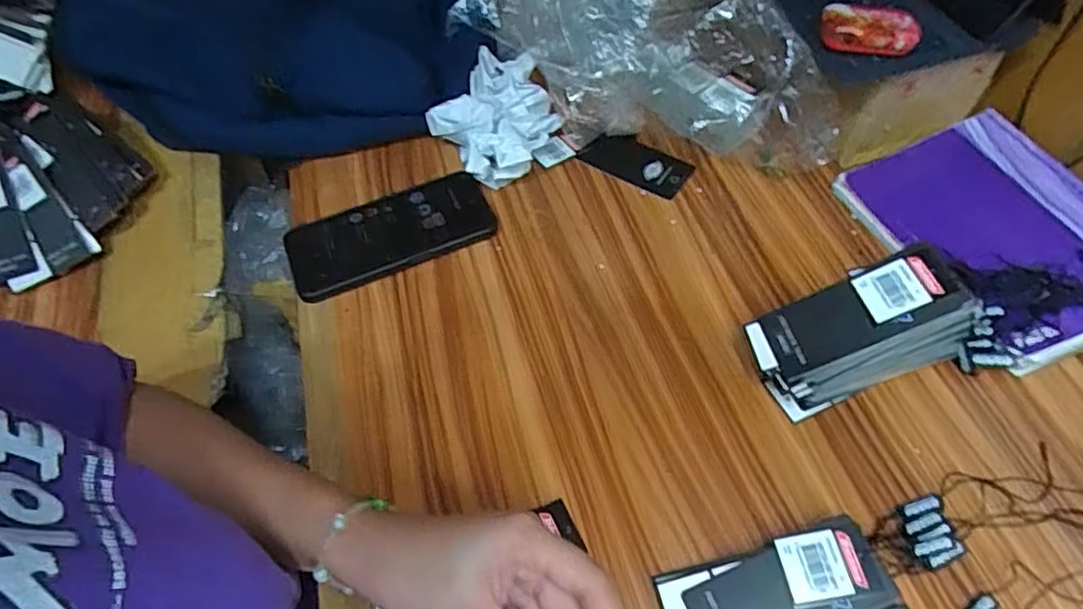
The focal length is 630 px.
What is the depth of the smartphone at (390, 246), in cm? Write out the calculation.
Edges: (289, 269), (488, 200)
True size across the line of sight ~ 17.7 cm
Apparent size = sqrt((488 - 289)**2 + (269 - 200)**2) = 211 px
Distance from the camera = focal length * true size / apparent size = 630 * 17.7 / 211 = 52.8 cm
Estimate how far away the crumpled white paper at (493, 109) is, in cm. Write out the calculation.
Edges: (534, 66), (460, 158)
True size across the line of sight ~ 10.9 cm
Apparent size = sqrt((534 - 460)**2 + (158 - 66)**2) = 118 px
Distance from the camera = focal length * true size / apparent size = 630 * 10.9 / 118 = 58.2 cm
